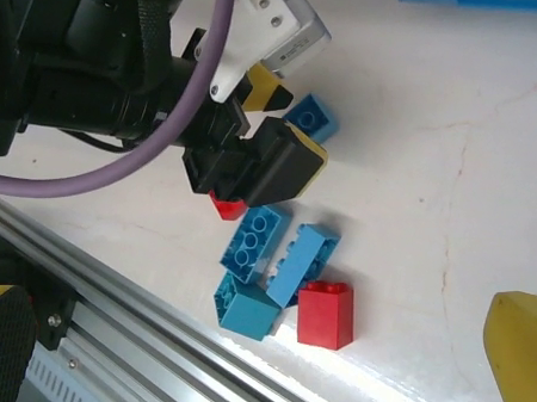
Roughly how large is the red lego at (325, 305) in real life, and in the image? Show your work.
Real span ≈ 4.5 cm
Endpoints: (325, 282), (325, 347)
Apparent span = 347 − 282 = 65 px
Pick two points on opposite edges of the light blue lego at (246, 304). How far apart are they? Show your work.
Real span ≈ 3.8 cm
Endpoints: (235, 331), (255, 286)
Apparent span = √((255 − 235)² + (331 − 286)²) = 49 px
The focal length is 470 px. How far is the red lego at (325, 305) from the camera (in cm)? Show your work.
Distance from the camera = focal length × real span / apparent span = 470 × 4.5 / 65 = 32.5 cm
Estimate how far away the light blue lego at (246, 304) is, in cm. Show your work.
Distance from the camera = focal length × real span / apparent span = 470 × 3.8 / 49 = 36.4 cm
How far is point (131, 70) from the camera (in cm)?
22.7
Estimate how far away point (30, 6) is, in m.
0.189
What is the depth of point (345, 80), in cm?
38.7
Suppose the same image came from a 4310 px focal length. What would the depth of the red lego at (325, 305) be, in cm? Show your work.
Distance from the camera = focal length × real span / apparent span = 4310 × 4.5 / 65 = 298.4 cm
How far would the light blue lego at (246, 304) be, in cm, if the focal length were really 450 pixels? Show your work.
Distance from the camera = focal length × real span / apparent span = 450 × 3.8 / 49 = 34.9 cm
